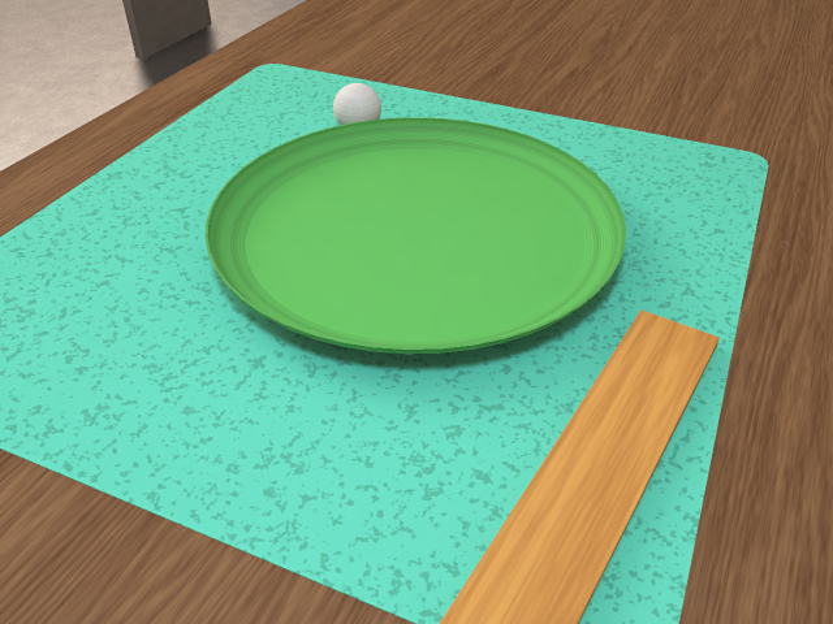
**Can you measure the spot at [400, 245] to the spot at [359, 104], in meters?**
about 0.12 m

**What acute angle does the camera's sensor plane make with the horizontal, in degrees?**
about 50 deg

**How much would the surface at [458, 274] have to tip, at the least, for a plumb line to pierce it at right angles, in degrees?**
about 0 deg

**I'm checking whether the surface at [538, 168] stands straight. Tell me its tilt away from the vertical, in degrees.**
about 67 deg

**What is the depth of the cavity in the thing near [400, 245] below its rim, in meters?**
about 0.01 m

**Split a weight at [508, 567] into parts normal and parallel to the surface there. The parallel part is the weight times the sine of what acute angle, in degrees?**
about 0 deg

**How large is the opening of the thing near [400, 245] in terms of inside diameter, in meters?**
about 0.20 m

